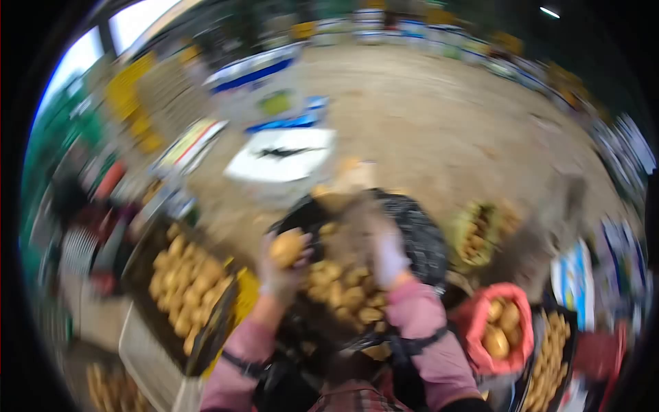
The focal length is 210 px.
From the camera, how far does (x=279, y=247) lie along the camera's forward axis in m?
0.385

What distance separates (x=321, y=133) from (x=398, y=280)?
32.96 inches

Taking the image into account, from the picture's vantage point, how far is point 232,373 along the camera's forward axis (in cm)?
26.2

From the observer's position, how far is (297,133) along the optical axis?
970mm

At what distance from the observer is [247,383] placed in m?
0.263

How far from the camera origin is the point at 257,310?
0.331 meters

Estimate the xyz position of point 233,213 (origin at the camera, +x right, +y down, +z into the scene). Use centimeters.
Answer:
(-67.7, -5.8, 123.5)

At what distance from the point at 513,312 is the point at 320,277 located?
0.761 metres

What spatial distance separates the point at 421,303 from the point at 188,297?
784 millimetres

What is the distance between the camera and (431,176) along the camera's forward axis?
4.118 ft

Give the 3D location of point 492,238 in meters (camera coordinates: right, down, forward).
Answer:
(0.660, 0.070, 0.730)

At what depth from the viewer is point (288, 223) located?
105.8cm

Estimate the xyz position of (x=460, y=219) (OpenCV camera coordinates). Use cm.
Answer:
(52.0, -1.0, 79.7)

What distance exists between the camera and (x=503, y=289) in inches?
18.19

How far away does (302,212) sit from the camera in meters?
1.054

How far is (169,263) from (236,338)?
27.75 inches

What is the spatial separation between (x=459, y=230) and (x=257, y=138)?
1076mm

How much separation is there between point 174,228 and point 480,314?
1.160 m
